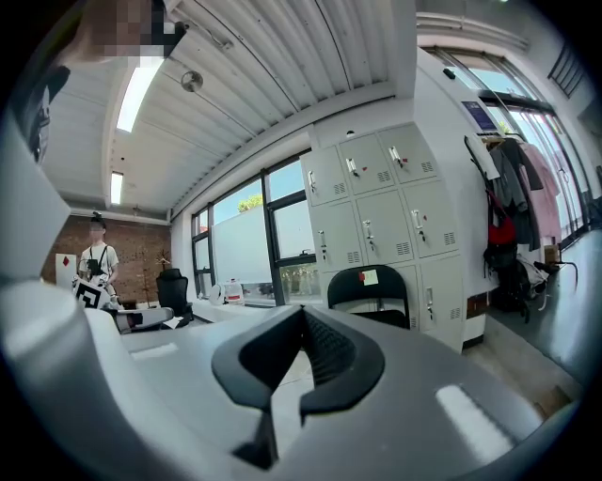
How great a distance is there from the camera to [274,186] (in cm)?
208.3

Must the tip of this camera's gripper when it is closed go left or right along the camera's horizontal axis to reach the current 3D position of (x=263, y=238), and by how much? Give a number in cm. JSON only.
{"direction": "left", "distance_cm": 60.2}

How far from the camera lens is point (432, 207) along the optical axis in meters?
0.633

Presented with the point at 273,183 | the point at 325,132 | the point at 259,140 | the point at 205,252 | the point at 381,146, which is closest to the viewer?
the point at 381,146

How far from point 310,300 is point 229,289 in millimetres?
1303

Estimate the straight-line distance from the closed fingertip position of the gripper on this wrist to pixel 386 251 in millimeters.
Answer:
778

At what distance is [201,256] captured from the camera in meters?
2.839

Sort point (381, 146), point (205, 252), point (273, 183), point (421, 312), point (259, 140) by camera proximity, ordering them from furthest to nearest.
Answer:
point (205, 252)
point (273, 183)
point (259, 140)
point (381, 146)
point (421, 312)

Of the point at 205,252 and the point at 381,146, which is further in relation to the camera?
the point at 205,252

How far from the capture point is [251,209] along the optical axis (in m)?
2.206

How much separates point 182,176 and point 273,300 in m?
2.792

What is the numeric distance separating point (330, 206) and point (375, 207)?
0.905ft

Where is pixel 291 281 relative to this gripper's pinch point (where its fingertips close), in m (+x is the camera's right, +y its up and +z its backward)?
(-0.182, -0.540, -1.744)

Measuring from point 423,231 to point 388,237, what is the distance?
203 mm

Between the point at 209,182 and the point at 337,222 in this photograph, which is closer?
the point at 337,222

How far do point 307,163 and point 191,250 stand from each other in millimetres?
3567

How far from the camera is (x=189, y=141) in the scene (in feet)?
4.744

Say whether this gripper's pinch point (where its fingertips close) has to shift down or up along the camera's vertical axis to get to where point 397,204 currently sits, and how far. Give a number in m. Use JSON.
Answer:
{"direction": "up", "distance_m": 0.242}

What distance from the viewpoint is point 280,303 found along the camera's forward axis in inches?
70.97

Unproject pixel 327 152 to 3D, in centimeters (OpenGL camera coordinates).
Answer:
(16.1, 60.3, -91.6)

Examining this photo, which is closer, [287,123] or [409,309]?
[409,309]

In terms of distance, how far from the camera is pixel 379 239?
0.753 m

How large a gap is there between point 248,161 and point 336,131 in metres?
1.318

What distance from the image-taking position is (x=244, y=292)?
85.98 inches

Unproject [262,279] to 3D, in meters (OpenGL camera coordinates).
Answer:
(-0.628, -0.628, -2.013)

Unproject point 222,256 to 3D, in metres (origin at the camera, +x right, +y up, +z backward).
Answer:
(-1.583, -0.359, -2.480)

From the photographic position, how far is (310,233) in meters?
1.736
